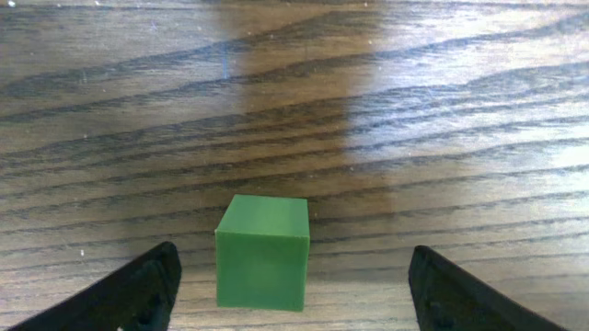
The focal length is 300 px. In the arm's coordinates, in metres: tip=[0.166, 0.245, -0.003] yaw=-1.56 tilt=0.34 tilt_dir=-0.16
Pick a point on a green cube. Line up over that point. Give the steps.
Green cube: pixel (262, 253)
Spot straight below the gripper: (296, 257)
Offset right in the picture ≈ -0.009 m
Offset up in the picture ≈ 0.011 m
Picture right, in the arm's axes = (cos(yaw), sin(yaw)) = (cos(-1.56), sin(-1.56)) = (0.011, -1.000)
Picture up, in the arm's axes = (-sin(yaw), cos(yaw)) = (1.000, 0.011)
Move = offset right × picture right + offset up × picture up = -0.009 × (0.011, -1.000) + 0.011 × (1.000, 0.011) = (0.011, 0.009) m
New position = tip + move = (0.166, 0.245) + (0.011, 0.009) = (0.177, 0.254) m
Distance to move = √(0.011² + 0.009²) = 0.014 m
Already lined up (within 0.02 m)? 0.014 < 0.02, so yes
